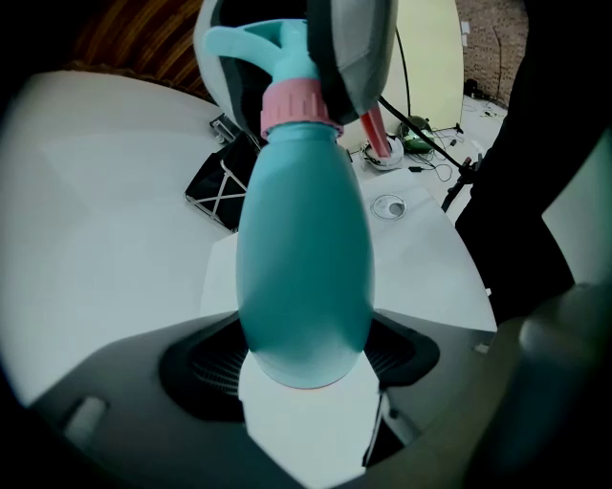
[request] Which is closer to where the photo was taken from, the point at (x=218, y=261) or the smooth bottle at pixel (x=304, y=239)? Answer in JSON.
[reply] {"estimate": "smooth bottle at pixel (x=304, y=239)"}
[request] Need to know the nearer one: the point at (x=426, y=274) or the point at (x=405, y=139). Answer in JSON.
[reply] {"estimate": "point at (x=426, y=274)"}
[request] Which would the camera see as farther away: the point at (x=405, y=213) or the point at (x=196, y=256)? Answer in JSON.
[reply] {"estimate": "point at (x=196, y=256)"}
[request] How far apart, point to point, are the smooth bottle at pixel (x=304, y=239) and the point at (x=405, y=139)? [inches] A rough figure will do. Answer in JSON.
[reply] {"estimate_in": 66}
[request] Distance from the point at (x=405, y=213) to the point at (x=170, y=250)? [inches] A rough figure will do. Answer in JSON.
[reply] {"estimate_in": 50}
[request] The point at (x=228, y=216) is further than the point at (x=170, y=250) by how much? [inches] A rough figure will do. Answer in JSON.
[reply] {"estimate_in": 19}
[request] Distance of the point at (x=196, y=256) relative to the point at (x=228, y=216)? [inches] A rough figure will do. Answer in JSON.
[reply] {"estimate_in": 19}
